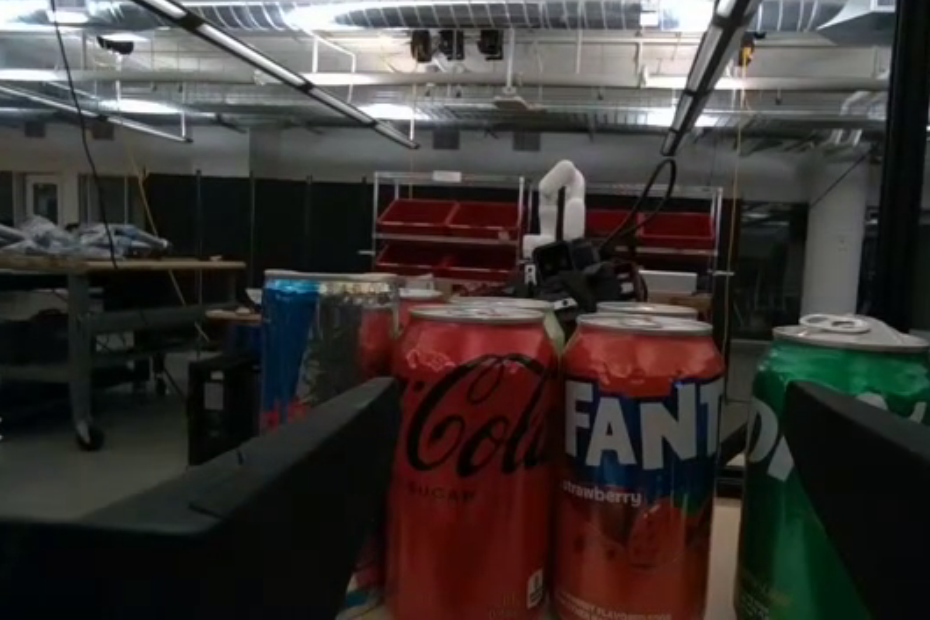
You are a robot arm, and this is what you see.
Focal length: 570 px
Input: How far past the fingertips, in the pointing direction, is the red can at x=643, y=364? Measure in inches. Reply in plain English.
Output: 3.4 inches.
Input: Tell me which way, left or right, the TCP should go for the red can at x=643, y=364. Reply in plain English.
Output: Easy: right.
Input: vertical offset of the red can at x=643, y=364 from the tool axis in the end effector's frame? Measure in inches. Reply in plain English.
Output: Move 1.3 inches down.
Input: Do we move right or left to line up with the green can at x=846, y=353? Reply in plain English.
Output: The answer is right.
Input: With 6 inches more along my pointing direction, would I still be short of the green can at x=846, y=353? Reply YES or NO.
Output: NO
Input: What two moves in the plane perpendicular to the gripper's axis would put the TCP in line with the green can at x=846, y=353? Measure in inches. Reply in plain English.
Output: Move 3.8 inches right and 1.2 inches down.
